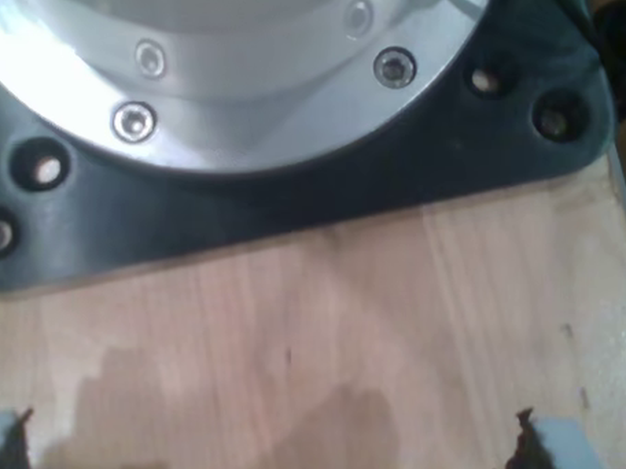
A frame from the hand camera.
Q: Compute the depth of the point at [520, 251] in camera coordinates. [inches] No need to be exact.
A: Seen from the camera, the point at [520, 251] lies at a depth of 7 in.
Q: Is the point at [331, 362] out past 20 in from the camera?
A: No.
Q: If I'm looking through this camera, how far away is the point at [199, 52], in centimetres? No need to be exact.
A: The camera sees the point at [199, 52] at a depth of 14 cm.
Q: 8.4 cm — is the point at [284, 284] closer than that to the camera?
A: No.
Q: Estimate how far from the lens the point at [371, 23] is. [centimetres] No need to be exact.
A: The point at [371, 23] sits 16 cm from the camera.
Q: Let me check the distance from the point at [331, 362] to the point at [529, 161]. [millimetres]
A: The straight-line distance between the point at [331, 362] and the point at [529, 161] is 59 mm.
